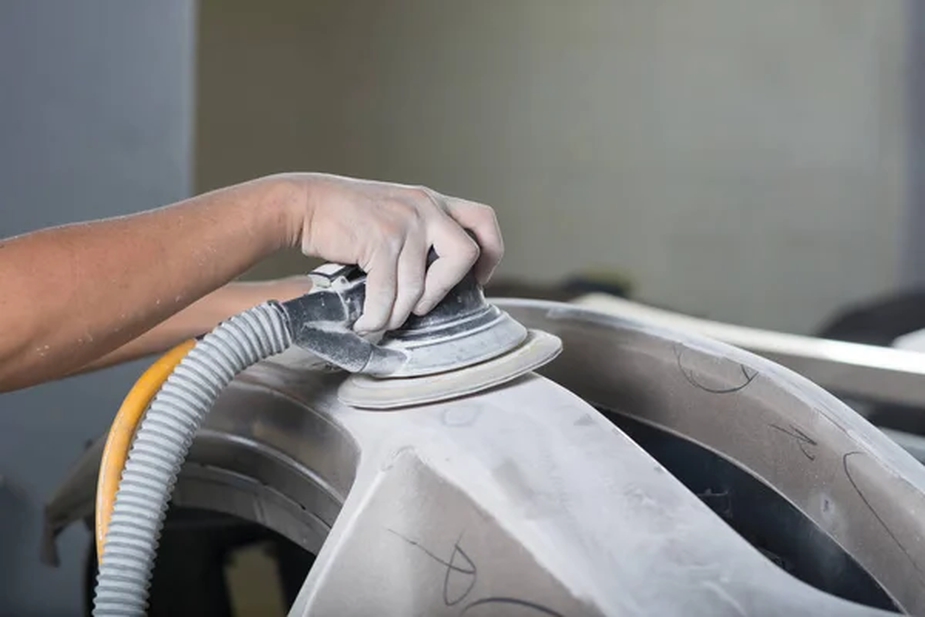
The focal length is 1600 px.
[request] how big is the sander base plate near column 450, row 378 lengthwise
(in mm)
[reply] 152 millimeters
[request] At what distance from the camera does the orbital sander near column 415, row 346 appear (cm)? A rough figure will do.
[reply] 108 centimeters
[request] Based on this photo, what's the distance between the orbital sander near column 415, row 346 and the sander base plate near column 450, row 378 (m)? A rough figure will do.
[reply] 0.04 meters
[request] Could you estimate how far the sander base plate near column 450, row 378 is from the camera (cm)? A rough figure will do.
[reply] 106 centimeters
